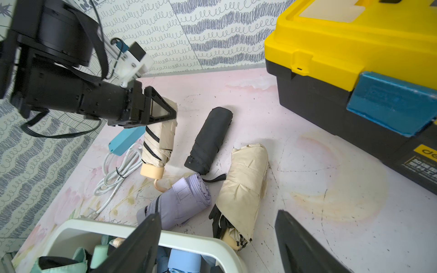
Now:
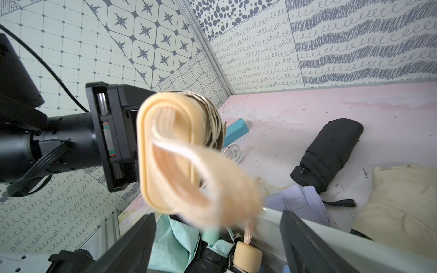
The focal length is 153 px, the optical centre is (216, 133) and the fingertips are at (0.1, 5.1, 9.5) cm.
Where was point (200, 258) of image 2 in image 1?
out of view
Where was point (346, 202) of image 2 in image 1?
[221, 177]
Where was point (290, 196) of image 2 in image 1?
[178, 188]
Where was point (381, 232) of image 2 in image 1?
[224, 204]
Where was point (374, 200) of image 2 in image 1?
[227, 178]
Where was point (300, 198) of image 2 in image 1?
[186, 188]
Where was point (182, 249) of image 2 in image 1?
out of view
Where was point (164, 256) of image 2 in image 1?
out of view
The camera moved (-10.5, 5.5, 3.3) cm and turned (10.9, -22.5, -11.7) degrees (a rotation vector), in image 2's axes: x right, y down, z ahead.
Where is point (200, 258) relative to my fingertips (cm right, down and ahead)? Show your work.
Match in image 1: out of view, so can't triangulate
Depth ≈ 18.9 cm
Right of the camera ≈ -1.9 cm
Down from the camera ≈ 14.4 cm
Offset = (right, down, depth) - fingertips = (-1.9, 14.4, 18.9) - (0.1, 5.1, 9.5) = (-2.0, 9.3, 9.4) cm
Between the fingers? no
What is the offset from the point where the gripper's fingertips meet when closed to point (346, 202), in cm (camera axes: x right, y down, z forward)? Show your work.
Match in image 1: (221, 177)
Lens distortion: small
Without the rotation = (221, 177) rotated by (-10.9, 22.5, 11.7) degrees = (274, 223)
Shift in x = 274 - 346 = -72 px
Pixels from centre = 274 - 216 = 58 px
Depth = (focal length × move right - pixels from centre × move ahead) / shift = (153 × (-10.5) - 58 × 3.3) / (-72) = (-1606.5 - 191.4) / (-72) = -1797.9 / (-72) = 25.0 cm
Right of the camera ≈ 21.3 cm
Down from the camera ≈ 10.6 cm
Offset = (right, down, depth) - fingertips = (21.3, 10.6, 25.0) - (0.1, 5.1, 9.5) = (21.2, 5.5, 15.5) cm
Between the fingers? no
